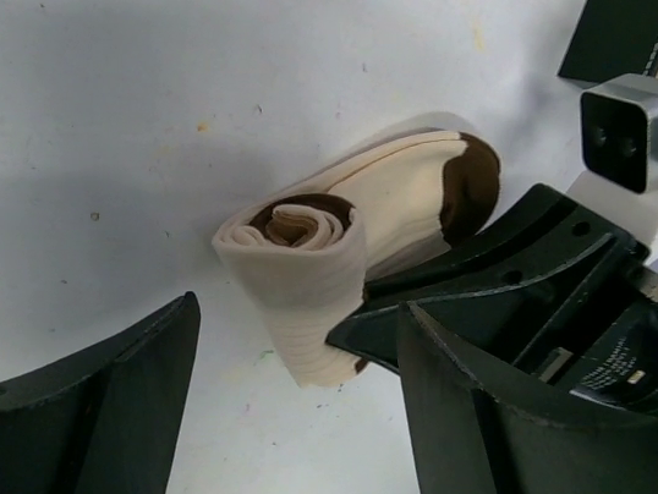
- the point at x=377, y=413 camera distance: 308 millimetres
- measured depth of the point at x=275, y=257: 157 millimetres
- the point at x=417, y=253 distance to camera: 244 millimetres
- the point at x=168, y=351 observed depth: 117 millimetres
